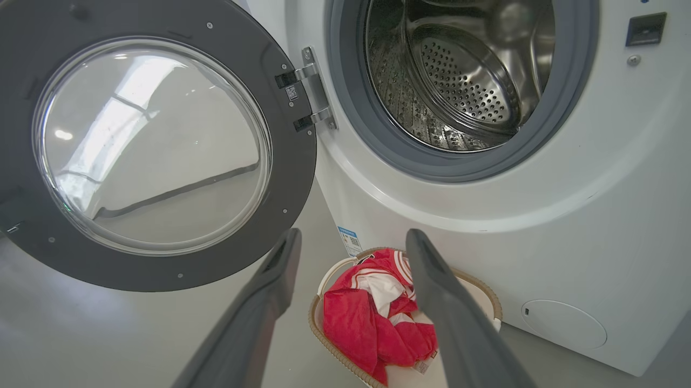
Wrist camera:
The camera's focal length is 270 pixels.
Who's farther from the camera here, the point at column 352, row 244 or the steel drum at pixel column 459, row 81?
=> The point at column 352, row 244.
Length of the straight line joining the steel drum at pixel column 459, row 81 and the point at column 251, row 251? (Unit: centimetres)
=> 54.5 cm.
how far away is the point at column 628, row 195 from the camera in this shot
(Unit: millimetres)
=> 229 mm.
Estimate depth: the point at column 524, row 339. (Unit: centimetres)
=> 41.0 cm.
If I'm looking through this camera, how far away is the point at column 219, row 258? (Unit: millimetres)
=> 444 mm.
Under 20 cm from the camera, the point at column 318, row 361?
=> No.
